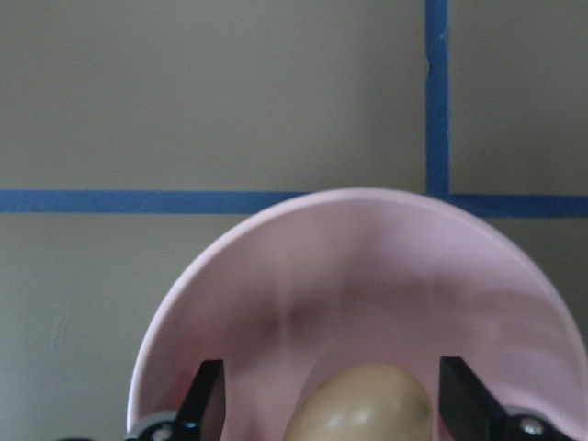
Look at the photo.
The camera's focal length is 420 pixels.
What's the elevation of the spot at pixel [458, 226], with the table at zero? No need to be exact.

29 mm

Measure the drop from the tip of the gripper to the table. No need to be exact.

16 mm

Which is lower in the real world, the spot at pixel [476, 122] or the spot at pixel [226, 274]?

The spot at pixel [476, 122]

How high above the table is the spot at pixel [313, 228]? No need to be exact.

24 mm

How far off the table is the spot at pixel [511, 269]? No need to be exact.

23 mm

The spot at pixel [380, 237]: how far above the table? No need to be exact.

21 mm

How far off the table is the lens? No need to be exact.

178 mm

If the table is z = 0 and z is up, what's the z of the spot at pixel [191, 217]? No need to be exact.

0 mm

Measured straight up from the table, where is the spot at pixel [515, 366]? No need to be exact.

16 mm

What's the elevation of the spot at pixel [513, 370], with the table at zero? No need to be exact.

15 mm

